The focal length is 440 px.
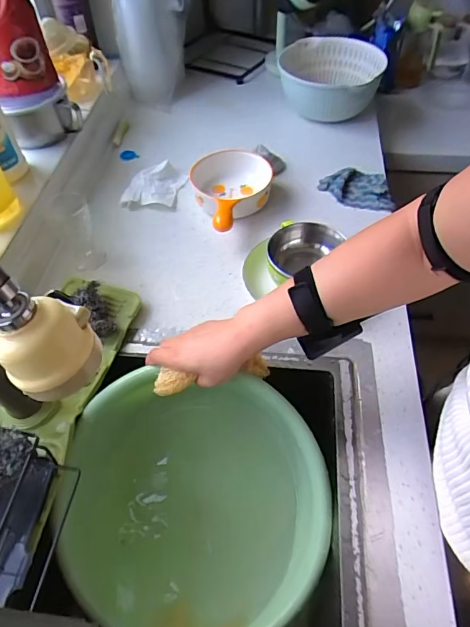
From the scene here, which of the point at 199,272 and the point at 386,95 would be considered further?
the point at 386,95

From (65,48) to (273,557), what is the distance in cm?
98.2

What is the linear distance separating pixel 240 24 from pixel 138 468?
1.240 m

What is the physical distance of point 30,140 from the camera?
0.761 meters

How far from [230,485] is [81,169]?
0.614 m

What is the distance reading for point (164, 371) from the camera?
527 millimetres

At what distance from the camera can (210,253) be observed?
74.2cm

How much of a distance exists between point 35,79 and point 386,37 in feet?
2.669

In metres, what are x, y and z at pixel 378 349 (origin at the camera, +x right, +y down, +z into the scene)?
(0.199, 0.050, 0.604)

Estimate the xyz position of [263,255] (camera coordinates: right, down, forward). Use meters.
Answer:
(0.046, -0.094, 0.704)

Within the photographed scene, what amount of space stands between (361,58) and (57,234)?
82.3 centimetres

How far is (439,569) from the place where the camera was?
440mm

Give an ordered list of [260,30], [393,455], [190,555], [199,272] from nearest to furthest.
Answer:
1. [393,455]
2. [190,555]
3. [199,272]
4. [260,30]

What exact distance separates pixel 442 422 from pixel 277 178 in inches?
22.17

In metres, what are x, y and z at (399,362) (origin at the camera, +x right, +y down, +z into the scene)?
(0.223, 0.066, 0.591)

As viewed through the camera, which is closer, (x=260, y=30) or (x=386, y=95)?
(x=386, y=95)

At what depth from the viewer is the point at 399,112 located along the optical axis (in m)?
1.055

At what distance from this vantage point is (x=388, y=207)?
786 millimetres

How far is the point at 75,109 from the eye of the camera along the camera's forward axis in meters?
0.762

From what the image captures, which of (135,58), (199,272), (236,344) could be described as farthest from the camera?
(135,58)

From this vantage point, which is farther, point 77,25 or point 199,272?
point 77,25

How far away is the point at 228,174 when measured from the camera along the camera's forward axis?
0.830 meters

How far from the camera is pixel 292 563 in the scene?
0.524 metres
